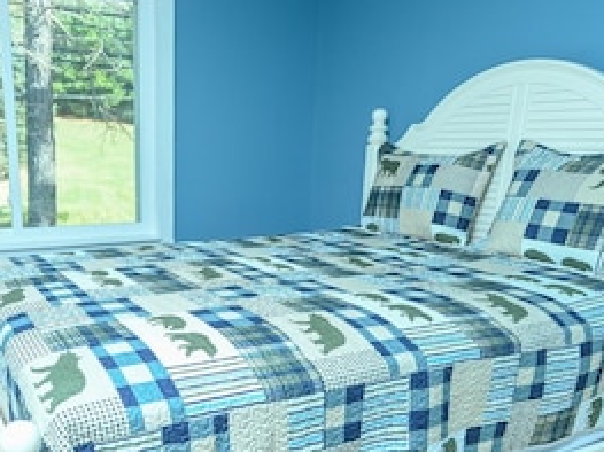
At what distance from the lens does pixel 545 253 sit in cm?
228

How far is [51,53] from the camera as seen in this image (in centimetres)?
296

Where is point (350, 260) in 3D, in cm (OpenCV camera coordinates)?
(15, 14, 225)

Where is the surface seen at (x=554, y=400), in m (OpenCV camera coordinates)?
(0.64, 0.47, 1.69)

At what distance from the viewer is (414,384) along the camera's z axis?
1389 millimetres

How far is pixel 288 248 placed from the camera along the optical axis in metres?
2.46

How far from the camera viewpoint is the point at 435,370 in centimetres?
143

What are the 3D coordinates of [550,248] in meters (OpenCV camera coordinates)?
(0.81, 0.10, 2.27)

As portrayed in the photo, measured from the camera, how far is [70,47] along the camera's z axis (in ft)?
9.88

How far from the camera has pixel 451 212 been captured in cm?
267

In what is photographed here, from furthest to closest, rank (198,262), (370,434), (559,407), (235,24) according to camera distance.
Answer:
(235,24), (198,262), (559,407), (370,434)

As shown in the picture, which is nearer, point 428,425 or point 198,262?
point 428,425

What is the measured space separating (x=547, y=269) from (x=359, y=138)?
63.2 inches

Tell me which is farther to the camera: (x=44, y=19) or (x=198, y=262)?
(x=44, y=19)

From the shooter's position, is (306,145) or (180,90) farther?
(306,145)

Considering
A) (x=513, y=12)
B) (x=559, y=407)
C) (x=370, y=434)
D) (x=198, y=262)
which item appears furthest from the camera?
(x=513, y=12)

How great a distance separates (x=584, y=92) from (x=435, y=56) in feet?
2.73

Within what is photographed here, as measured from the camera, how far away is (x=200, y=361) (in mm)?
1153

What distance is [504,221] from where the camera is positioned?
8.07 ft

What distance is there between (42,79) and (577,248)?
248 cm

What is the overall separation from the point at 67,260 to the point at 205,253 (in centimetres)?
54

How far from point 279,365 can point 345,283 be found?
0.67m

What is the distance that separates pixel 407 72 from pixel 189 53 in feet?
3.71
